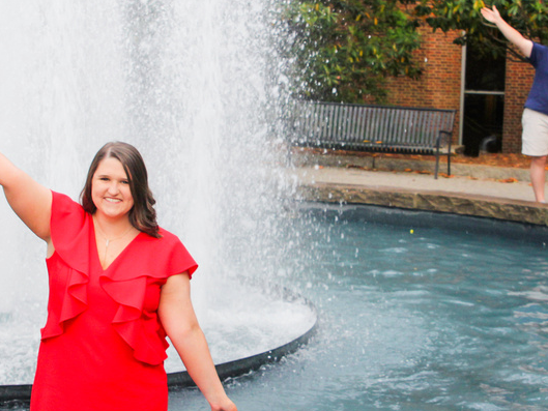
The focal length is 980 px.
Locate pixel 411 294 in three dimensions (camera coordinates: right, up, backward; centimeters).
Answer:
(92, -59, -655)

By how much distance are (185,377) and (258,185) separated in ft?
21.5

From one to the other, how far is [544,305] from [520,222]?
2.51 meters

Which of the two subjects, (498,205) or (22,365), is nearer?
(22,365)

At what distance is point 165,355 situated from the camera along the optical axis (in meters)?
2.47

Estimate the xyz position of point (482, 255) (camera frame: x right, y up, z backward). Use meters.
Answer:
(1.70, -0.41, -8.02)

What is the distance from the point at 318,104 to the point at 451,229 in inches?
178

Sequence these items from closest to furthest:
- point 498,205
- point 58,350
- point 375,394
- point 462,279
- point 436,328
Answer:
point 58,350 → point 375,394 → point 436,328 → point 462,279 → point 498,205

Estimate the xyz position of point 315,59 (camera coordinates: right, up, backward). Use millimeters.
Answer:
(627, 2209, -14784)

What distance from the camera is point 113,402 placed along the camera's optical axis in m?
2.36

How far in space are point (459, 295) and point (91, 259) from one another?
14.8 ft

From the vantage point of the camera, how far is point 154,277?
93.8 inches

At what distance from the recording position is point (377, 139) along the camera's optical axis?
12.9m

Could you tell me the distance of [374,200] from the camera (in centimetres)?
984

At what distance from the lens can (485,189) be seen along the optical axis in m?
10.6

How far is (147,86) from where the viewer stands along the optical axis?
14016mm

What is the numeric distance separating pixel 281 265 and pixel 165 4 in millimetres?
4339

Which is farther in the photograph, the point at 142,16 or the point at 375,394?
the point at 142,16

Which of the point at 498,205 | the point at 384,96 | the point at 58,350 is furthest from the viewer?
the point at 384,96

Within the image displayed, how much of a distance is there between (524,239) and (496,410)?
4490mm

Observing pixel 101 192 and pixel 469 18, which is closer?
pixel 101 192

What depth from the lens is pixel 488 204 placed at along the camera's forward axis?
889 cm

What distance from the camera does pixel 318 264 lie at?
761 centimetres
